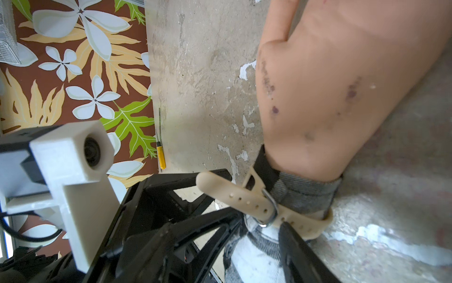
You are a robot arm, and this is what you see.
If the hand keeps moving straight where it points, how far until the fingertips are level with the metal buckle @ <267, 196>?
about 11 mm
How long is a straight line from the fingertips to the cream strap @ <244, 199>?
about 21 mm
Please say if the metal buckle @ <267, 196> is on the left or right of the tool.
right
